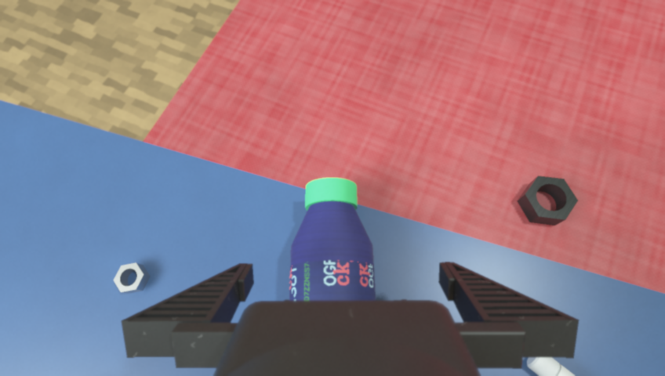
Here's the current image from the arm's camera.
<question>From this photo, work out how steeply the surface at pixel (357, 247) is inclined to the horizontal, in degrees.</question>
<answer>40°.</answer>
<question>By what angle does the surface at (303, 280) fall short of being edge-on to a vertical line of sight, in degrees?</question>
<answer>54°.</answer>
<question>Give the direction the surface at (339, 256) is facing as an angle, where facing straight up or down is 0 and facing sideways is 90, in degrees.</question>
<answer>14°.</answer>
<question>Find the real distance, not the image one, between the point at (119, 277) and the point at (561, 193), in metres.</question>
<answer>0.270 metres.</answer>
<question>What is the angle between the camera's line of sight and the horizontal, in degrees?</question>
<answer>69°.</answer>
